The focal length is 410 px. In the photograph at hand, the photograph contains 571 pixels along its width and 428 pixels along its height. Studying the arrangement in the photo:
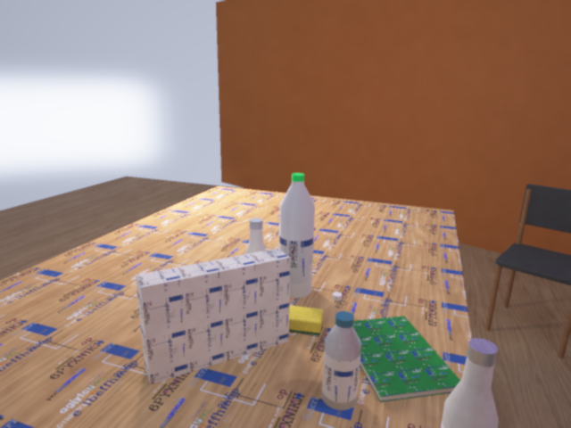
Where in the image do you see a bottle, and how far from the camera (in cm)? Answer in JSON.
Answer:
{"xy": [341, 364], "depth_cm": 64.7}

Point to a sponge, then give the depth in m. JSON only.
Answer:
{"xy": [305, 320], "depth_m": 0.873}

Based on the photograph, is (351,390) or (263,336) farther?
(263,336)

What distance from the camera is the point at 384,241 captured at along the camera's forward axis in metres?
1.431

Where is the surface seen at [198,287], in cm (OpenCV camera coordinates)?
(-15.4, 13.0, 71.7)

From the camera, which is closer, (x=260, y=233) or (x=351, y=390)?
(x=351, y=390)

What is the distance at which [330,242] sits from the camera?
1.415 meters

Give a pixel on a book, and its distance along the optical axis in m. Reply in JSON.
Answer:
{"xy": [401, 360], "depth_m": 0.780}

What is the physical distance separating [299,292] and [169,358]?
0.393m

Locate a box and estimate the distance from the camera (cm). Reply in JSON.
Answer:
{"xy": [212, 311], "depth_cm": 74.5}

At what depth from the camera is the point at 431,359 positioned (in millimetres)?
784

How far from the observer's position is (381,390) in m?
0.703

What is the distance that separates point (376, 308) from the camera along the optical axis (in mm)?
987

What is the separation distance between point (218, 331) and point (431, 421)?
1.295ft

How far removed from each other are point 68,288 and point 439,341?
36.31 inches

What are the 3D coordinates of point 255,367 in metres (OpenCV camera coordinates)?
(-0.057, 0.293, 0.772)

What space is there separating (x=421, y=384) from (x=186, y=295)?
17.46 inches

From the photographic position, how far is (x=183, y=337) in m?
0.730

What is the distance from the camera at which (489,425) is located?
0.465 meters

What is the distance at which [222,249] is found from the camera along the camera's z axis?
133.7 cm
